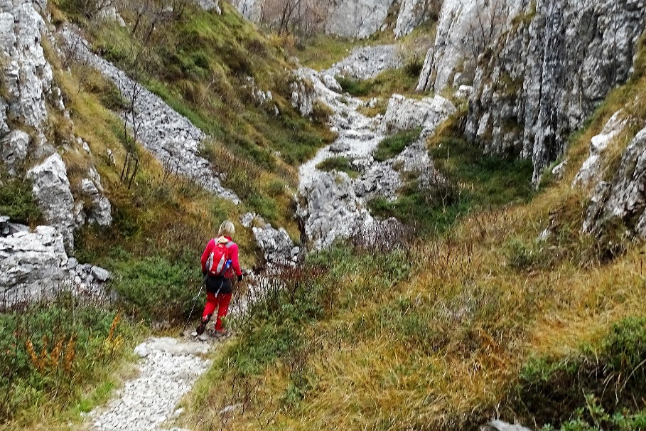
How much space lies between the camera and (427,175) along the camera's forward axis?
68.7 feet

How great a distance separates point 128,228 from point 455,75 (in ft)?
98.8

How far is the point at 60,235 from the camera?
1085cm

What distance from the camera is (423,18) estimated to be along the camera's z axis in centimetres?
5407

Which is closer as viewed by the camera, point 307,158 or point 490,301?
point 490,301

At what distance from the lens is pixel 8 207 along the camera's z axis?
35.1ft

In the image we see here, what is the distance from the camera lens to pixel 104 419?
22.6 feet

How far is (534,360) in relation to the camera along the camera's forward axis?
447 cm

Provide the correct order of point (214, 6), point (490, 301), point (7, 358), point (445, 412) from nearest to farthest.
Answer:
point (445, 412) < point (490, 301) < point (7, 358) < point (214, 6)

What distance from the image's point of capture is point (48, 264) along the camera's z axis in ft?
33.0

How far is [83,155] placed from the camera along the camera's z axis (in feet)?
43.5

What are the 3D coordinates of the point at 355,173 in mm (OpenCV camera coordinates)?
(1616, -2088, 24201)

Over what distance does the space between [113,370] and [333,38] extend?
55.7 m

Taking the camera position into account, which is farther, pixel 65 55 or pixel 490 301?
pixel 65 55

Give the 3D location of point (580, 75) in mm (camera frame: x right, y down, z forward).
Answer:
(7869, -4260, 14737)

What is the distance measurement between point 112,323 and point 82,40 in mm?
16445

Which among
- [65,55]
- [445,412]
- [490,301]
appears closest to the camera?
[445,412]

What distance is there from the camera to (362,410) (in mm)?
5297

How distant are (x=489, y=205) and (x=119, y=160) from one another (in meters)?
11.5

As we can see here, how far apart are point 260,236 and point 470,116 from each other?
13.1 meters

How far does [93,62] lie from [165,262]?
12.7 m

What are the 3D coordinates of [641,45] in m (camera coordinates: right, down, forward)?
(7.95, -4.25, 11.97)
